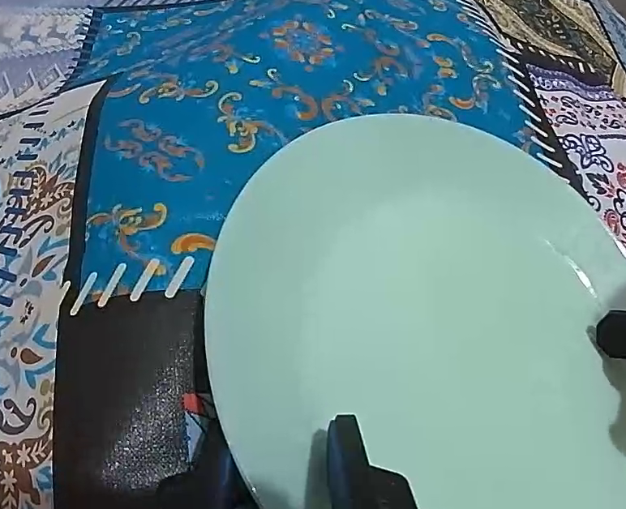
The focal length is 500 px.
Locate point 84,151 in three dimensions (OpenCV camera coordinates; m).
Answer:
(-0.086, -0.041, 0.172)

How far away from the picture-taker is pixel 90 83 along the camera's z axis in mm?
219

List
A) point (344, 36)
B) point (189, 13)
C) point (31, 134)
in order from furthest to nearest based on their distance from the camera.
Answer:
1. point (189, 13)
2. point (344, 36)
3. point (31, 134)

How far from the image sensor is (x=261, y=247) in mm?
134

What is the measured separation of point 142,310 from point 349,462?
7.2 centimetres

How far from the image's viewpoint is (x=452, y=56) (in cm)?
24.7

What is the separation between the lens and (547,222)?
186mm

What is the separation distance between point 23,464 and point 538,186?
0.684 feet

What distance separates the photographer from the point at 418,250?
0.526ft

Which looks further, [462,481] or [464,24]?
[464,24]

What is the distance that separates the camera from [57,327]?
13.5 cm

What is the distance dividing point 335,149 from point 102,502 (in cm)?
12.4

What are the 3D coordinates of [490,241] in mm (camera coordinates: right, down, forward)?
(65, -6, 173)

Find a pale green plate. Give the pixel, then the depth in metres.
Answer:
(431, 336), 0.148 metres

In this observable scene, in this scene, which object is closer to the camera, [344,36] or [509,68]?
[344,36]

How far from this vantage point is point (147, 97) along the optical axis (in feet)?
0.61

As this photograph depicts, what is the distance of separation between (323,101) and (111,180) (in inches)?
3.53

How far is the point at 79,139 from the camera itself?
17.9 centimetres
